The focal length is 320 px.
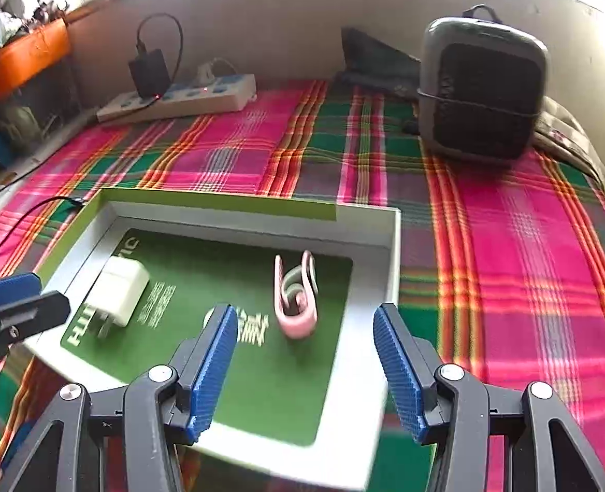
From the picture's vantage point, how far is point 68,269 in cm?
20.8

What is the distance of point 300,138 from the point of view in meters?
0.319

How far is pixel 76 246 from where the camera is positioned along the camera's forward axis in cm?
21.5

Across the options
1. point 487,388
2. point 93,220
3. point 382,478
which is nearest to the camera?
point 487,388

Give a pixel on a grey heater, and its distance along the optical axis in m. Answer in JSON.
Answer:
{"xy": [481, 86], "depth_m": 0.211}

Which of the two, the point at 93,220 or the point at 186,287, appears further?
the point at 93,220

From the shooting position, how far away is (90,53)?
427 millimetres

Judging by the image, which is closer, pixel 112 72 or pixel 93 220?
pixel 93 220

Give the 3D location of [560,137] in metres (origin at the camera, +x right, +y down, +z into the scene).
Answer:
(0.308, -0.125, 0.270)

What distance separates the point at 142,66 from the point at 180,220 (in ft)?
0.976

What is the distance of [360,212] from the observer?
189mm

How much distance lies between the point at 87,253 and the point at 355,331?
0.224 meters

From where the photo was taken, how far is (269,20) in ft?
1.219

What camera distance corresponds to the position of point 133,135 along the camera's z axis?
38.0 centimetres

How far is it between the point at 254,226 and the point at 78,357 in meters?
0.159

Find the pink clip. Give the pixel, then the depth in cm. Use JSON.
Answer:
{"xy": [294, 298], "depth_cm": 17.5}

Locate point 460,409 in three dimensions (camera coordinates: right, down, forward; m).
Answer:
(0.037, 0.039, 0.062)

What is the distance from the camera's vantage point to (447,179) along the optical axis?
25.7 cm

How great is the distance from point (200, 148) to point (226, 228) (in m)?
0.142
